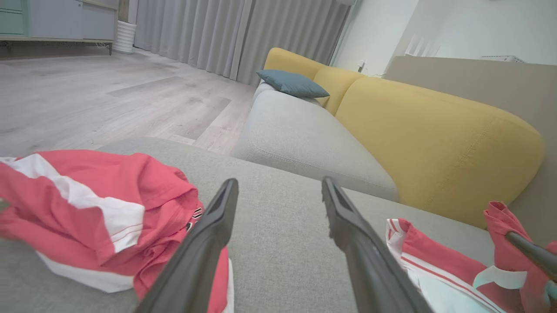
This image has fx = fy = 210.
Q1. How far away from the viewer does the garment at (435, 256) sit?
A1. 29.0 centimetres

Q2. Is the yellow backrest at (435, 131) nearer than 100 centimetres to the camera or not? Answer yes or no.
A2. yes

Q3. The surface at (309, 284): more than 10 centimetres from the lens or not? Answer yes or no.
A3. yes

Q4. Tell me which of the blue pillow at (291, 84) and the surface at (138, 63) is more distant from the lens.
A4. the surface at (138, 63)

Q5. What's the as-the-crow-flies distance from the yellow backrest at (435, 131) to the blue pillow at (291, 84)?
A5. 113.7 centimetres

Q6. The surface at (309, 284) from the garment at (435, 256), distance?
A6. 19.4 centimetres

